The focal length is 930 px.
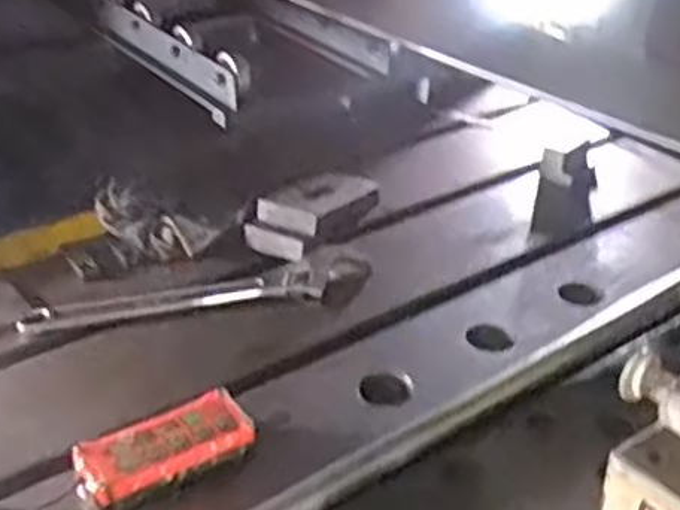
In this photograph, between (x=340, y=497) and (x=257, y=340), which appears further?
(x=257, y=340)

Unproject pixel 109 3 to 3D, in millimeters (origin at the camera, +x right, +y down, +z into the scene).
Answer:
(-315, -344, 1308)

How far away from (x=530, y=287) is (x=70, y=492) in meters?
0.637

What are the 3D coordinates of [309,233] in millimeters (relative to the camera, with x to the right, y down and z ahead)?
(-42, -30, 1311)

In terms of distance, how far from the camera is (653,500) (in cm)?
57.0

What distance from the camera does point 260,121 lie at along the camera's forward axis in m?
1.568

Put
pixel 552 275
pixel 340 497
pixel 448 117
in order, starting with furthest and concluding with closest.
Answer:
pixel 448 117 > pixel 552 275 > pixel 340 497

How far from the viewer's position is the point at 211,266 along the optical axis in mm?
1353

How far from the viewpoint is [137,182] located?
1395 millimetres

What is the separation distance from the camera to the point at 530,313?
3.903 feet

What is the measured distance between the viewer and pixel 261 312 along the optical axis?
1189 millimetres

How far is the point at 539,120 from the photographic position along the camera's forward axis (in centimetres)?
181.5

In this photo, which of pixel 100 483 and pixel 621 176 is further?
pixel 621 176

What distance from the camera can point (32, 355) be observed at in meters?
1.115

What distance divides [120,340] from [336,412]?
30.1 centimetres

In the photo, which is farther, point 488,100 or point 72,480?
point 488,100

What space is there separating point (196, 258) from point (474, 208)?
1.372 feet

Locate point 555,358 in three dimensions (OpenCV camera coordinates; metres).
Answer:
(0.240, 0.115, 1.027)

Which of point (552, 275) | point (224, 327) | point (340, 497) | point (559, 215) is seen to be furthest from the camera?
point (559, 215)

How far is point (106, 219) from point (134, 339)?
31.4cm

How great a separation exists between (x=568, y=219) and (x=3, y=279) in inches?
32.62

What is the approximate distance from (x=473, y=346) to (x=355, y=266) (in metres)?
0.193

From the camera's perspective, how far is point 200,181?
1.501 metres
